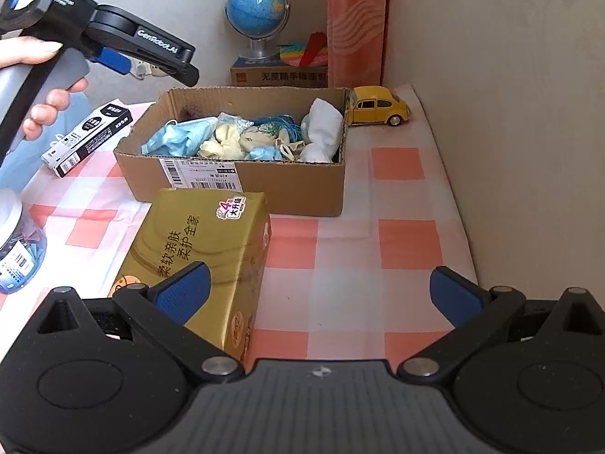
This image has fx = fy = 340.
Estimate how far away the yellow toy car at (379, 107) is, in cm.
45.0
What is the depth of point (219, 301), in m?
0.193
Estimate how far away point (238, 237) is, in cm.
23.0
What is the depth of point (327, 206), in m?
0.311
